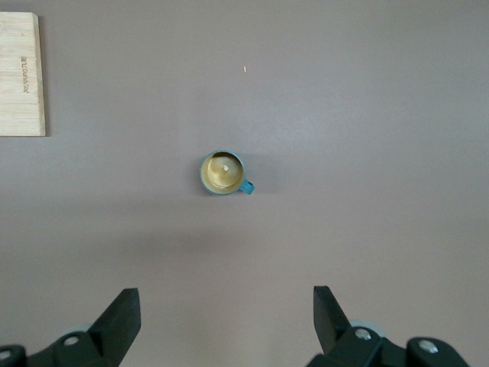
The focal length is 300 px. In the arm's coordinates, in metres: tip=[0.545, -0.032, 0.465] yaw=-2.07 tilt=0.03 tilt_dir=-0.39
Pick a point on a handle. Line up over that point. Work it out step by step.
Handle: pixel (247, 186)
Going straight down, the gripper lands at: (240, 194)
Error right in the picture ~ 0.015 m
Error up in the picture ~ 0.018 m
Picture right, in the arm's axes = (cos(yaw), sin(yaw)) = (cos(-2.07), sin(-2.07)) = (-0.479, -0.878)
Picture up, in the arm's axes = (-sin(yaw), cos(yaw)) = (0.878, -0.479)
Move = error right * picture right + error up * picture up = 0.015 * (-0.479, -0.878) + 0.018 * (0.878, -0.479) = (0.009, -0.022) m
Target = tip + move = (0.545, -0.032) + (0.009, -0.022) = (0.554, -0.054) m
Length of the move = sqrt(0.009**2 + (-0.022)**2) = 0.024 m
Lined up already (within 0.02 m)? 0.024 >= 0.02, so no
